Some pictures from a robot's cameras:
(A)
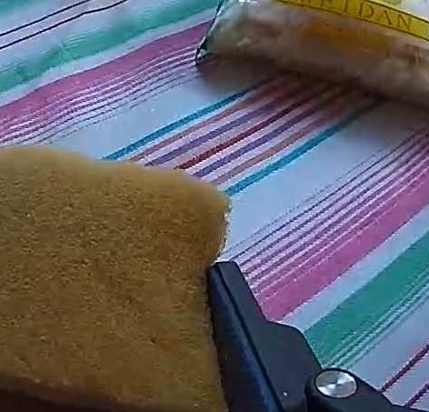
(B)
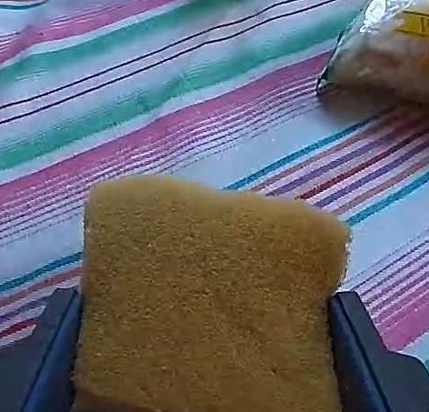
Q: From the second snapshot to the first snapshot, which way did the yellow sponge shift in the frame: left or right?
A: left
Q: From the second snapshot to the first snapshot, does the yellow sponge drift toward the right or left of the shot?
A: left
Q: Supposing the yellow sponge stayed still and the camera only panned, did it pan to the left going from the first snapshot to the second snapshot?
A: yes
